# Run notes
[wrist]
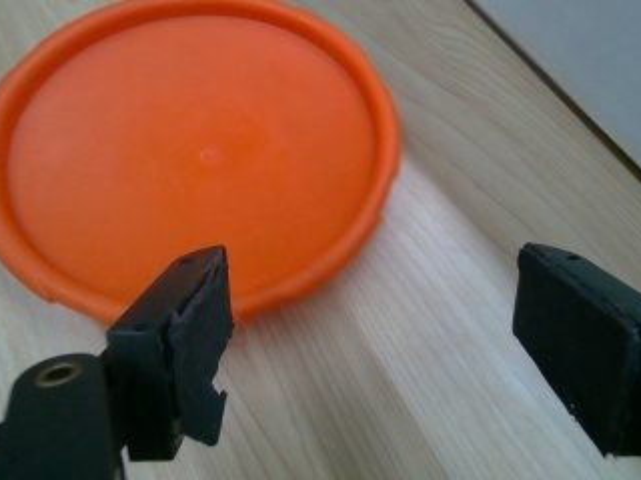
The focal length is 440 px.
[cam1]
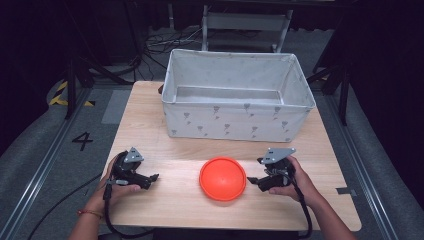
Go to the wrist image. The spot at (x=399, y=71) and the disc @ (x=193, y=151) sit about 10.1 cm from each other.
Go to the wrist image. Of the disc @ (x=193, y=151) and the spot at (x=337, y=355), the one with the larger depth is the disc @ (x=193, y=151).
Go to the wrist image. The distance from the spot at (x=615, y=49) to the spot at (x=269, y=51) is 13.7 cm.
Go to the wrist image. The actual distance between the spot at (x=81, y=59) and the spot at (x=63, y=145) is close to 4.1 cm.
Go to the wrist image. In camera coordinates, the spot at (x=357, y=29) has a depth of 21.1 cm.
